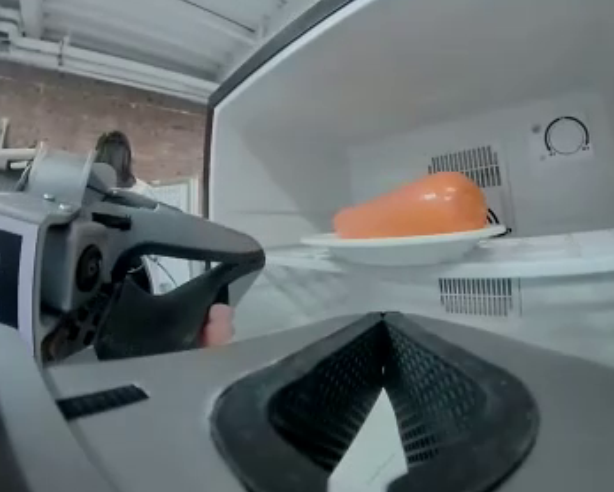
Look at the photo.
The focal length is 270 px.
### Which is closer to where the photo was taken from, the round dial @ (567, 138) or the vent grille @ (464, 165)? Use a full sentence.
Of the round dial @ (567, 138) and the vent grille @ (464, 165), the one in front from the camera's view is the round dial.

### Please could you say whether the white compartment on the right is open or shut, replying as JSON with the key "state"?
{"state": "open"}

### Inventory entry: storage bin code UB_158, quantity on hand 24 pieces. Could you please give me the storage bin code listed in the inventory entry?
UB_158

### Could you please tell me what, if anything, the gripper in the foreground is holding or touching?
A flat white piece with a pointed top is visible between the black jaws, though it isn't clear whether they are gripping it.

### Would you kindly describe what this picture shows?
A gripper with black jaws is in front of an open white fridge-like compartment, where a smooth orange object rests on a white dish on a shelf, with another grey mechanical device, a person and a brick wall to the left.

